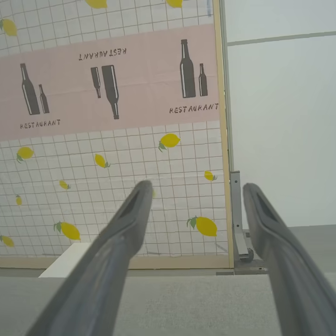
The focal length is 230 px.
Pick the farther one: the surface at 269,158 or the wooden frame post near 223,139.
the surface at 269,158
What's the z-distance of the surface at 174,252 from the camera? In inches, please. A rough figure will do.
about 39in
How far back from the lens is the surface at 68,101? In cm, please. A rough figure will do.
about 89cm
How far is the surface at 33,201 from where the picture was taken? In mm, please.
about 1047mm
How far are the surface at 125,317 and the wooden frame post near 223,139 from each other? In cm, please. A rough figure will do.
about 63cm
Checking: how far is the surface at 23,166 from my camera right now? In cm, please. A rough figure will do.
about 101cm
